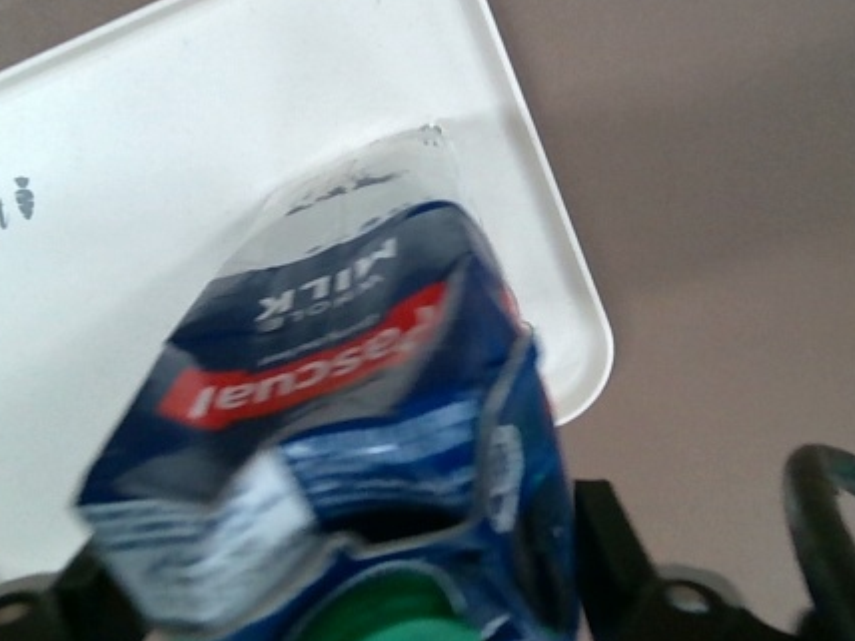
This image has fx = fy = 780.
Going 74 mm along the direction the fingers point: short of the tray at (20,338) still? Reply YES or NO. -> YES
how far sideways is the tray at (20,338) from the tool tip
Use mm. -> 147 mm left, roughly.
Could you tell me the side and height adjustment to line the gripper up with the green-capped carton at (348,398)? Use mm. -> Needs 1 mm left and 38 mm up to point at the green-capped carton at (348,398).
